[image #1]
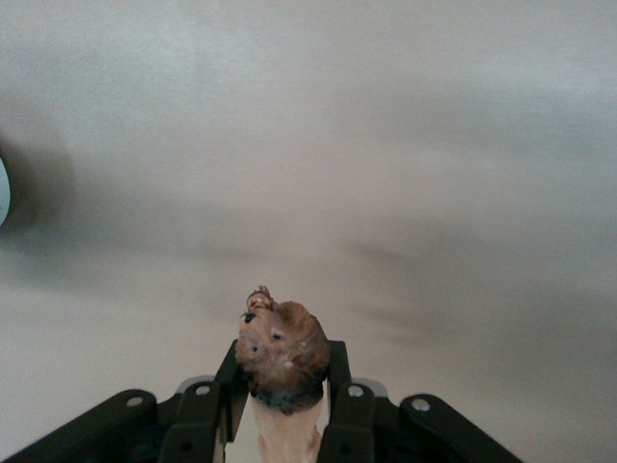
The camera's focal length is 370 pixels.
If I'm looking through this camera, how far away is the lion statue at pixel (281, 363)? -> 4.8 inches
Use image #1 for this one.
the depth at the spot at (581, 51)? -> 8.5 inches
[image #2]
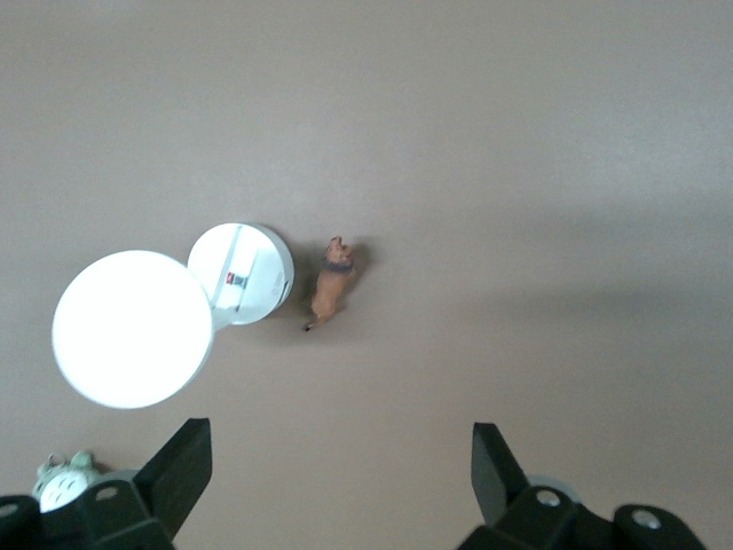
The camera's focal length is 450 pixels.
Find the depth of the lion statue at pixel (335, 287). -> 18.6 inches
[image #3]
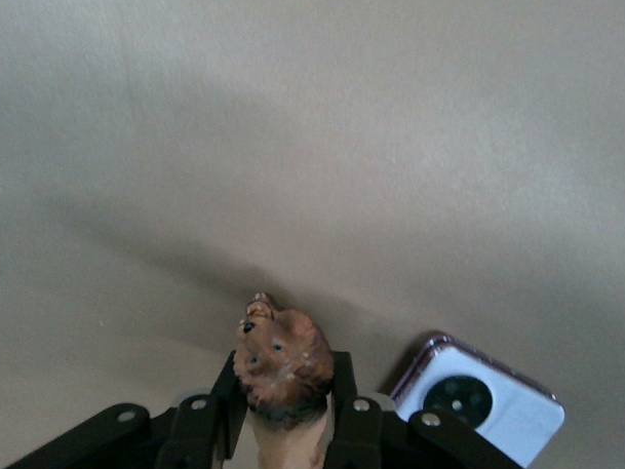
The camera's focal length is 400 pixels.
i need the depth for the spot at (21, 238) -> 6.9 inches
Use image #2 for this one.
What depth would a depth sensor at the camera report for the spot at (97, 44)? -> 20.5 inches
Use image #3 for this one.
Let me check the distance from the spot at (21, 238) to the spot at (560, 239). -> 9.5 inches
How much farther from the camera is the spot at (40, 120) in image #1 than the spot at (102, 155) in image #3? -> 3.8 inches
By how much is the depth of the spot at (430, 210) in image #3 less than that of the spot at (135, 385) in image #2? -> 6.0 inches
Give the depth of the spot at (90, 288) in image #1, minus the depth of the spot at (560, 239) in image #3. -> 5.5 inches
